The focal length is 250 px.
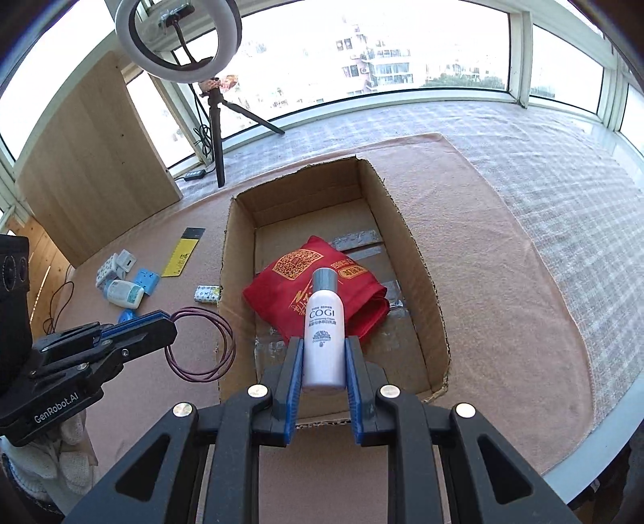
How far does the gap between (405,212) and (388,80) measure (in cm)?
43.2

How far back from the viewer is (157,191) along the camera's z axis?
429mm

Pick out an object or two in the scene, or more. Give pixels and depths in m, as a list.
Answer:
- red bag (290, 290): 0.207 m
- open cardboard box (427, 282): 0.175 m
- white bottle (324, 335): 0.114 m

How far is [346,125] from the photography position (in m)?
0.45

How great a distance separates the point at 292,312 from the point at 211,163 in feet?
1.62

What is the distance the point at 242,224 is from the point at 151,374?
238 millimetres

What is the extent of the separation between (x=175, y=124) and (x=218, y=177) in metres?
0.24

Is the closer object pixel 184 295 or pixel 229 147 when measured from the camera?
pixel 184 295

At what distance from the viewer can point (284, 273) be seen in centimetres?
22.3

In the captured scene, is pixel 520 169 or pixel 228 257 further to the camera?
pixel 520 169

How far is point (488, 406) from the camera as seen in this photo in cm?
16.3

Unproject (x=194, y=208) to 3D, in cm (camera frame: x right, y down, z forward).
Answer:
(-24.7, -13.7, 41.7)

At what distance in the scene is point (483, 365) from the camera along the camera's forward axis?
0.18m

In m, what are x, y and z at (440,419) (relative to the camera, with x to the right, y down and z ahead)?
(0.038, 0.046, 0.066)

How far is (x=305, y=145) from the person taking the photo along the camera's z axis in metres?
0.44

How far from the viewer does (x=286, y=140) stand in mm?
470

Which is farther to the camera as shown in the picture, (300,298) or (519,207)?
(519,207)

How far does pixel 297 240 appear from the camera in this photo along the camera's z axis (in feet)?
0.98
